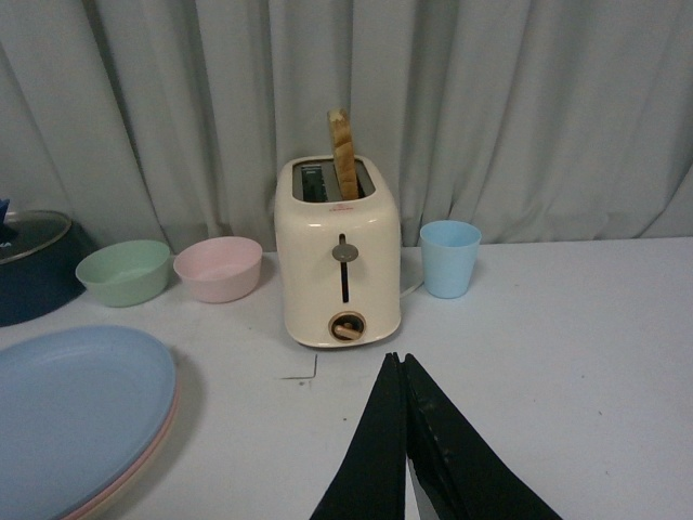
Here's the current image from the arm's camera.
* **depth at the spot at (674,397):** 41cm.
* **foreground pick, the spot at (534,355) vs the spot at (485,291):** The spot at (534,355).
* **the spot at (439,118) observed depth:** 56cm.
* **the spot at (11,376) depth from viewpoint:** 44cm.
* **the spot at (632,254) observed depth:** 65cm.
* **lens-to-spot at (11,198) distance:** 61cm.
